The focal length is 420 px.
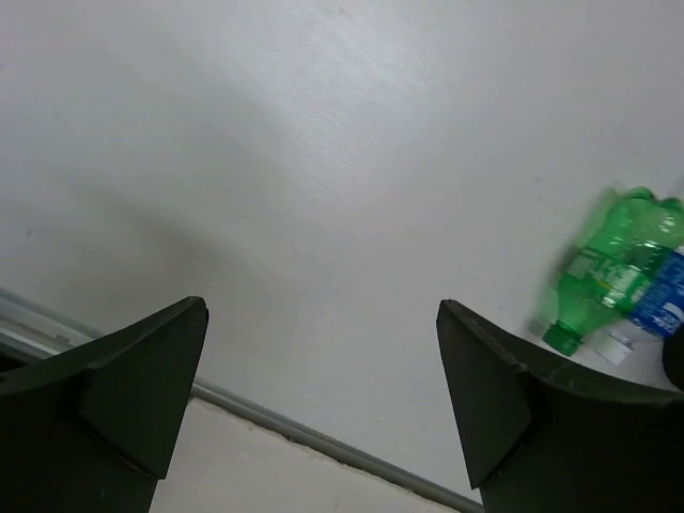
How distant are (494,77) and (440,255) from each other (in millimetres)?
148

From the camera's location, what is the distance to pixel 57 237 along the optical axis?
29.1 centimetres

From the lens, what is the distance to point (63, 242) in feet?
0.961

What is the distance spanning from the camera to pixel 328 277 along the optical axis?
34.8cm

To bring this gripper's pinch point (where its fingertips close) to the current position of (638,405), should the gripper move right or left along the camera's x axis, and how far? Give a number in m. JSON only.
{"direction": "right", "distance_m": 0.042}

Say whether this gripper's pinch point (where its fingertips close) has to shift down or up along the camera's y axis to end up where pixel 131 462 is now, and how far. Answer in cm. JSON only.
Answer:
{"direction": "down", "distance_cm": 3.2}

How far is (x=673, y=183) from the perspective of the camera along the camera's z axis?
0.397m

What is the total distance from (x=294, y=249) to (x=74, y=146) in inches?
6.54

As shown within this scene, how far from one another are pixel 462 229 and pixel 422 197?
0.049 metres

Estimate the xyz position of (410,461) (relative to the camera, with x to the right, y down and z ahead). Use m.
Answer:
(0.081, 0.212, 0.440)

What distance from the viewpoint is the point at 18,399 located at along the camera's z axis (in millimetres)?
65

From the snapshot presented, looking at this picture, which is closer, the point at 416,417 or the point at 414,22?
the point at 414,22

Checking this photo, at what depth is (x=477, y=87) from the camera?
322mm

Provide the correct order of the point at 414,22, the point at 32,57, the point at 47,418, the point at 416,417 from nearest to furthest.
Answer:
the point at 47,418
the point at 32,57
the point at 414,22
the point at 416,417

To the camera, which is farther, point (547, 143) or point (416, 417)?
point (416, 417)

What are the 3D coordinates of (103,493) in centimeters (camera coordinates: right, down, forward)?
(-4.9, 5.0, 8.8)

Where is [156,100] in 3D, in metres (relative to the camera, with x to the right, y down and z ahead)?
(-0.118, -0.106, 0.276)

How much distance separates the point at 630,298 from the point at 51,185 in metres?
0.457

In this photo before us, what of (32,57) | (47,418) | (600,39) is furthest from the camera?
(600,39)

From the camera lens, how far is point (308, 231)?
330mm

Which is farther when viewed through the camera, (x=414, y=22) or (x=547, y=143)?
(x=547, y=143)

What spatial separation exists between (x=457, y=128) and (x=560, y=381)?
0.951ft

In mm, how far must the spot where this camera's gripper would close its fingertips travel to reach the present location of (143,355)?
62

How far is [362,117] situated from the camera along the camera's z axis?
310 mm

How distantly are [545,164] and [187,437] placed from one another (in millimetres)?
391

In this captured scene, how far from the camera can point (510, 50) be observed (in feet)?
1.046

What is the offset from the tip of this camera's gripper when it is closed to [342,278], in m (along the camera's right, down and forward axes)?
(0.013, -0.002, 0.202)
